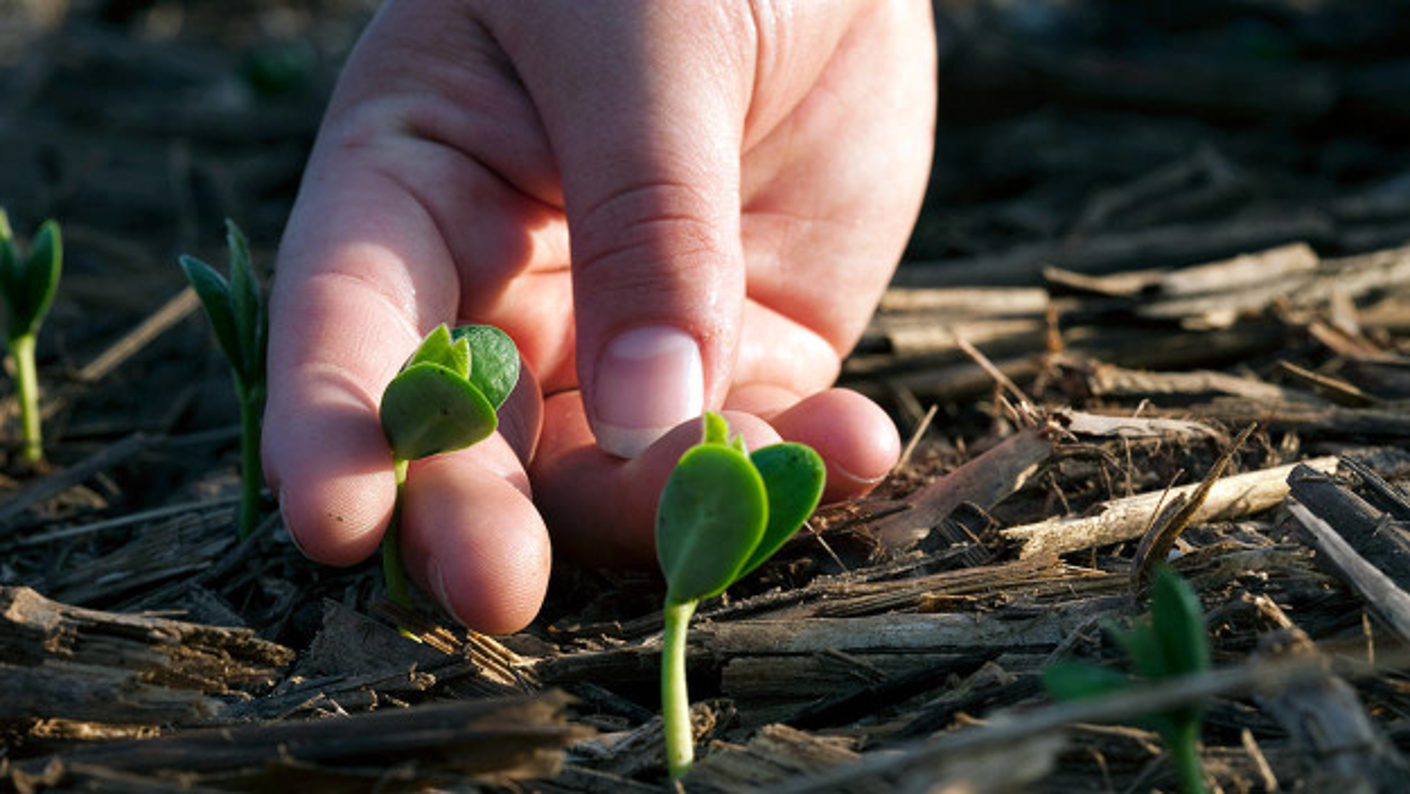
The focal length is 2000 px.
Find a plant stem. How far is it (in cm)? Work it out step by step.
Location: (675, 691)
Edges: (675, 605), (677, 779)
Size in pixels = √((677 - 675)² + (779 - 605)²) = 174 px
True size ≈ 2.0 cm
Distance from the camera = focal length · true size / size in pixels = 2000 · 2.0 / 174 = 23.0 cm
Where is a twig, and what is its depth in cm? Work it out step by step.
Location: (1144, 504)
Edges: (1002, 535), (1334, 470)
Size in pixels = √((1334 - 1002)² + (535 - 470)²) = 338 px
True size ≈ 4.7 cm
Distance from the camera = focal length · true size / size in pixels = 2000 · 4.7 / 338 = 27.8 cm
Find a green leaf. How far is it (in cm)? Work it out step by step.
Location: (247, 305)
Edges: (233, 222), (256, 380)
Size in pixels = √((256 - 233)² + (380 - 222)²) = 160 px
True size ≈ 2.4 cm
Distance from the camera = focal length · true size / size in pixels = 2000 · 2.4 / 160 = 30.0 cm
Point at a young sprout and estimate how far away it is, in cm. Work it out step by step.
Location: (720, 544)
Edges: (666, 765), (761, 450)
Size in pixels = √((761 - 666)² + (765 - 450)²) = 329 px
True size ≈ 3.7 cm
Distance from the camera = focal length · true size / size in pixels = 2000 · 3.7 / 329 = 22.5 cm
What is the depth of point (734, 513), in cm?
21.9
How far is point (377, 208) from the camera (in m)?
0.299
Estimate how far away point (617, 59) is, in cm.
28.2
